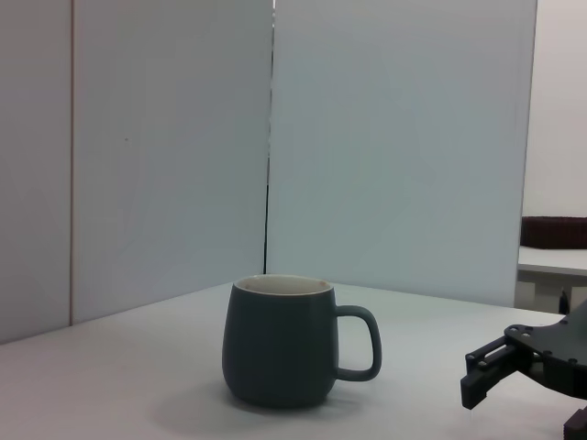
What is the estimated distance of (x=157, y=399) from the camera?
43.0 centimetres

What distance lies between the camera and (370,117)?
84.3 centimetres

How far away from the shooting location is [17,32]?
1.709 feet

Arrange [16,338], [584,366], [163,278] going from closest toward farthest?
[584,366]
[16,338]
[163,278]

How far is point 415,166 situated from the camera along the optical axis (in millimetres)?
818

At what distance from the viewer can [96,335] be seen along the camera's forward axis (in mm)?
587

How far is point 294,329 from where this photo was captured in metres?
0.419

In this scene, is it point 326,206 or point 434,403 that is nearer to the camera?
point 434,403

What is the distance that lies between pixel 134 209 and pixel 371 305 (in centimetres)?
33.1

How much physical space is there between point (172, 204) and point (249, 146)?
194 millimetres

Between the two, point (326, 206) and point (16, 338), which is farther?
point (326, 206)

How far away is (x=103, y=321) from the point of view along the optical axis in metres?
0.638

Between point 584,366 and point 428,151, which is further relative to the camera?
point 428,151

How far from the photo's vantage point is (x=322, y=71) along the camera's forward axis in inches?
34.33

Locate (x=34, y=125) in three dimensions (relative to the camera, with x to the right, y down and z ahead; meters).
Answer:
(-0.245, -0.095, 0.547)

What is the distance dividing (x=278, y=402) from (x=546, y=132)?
1259 mm

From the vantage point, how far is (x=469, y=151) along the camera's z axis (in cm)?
78.1

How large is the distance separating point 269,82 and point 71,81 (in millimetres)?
385

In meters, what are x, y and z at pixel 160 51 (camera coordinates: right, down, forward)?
(-0.154, -0.209, 0.686)

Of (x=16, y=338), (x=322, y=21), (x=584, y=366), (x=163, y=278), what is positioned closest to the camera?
(x=584, y=366)

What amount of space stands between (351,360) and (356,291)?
31.3cm

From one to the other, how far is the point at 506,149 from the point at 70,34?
1.824ft

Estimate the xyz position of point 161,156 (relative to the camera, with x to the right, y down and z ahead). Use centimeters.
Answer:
(-15.8, -8.4, 70.6)
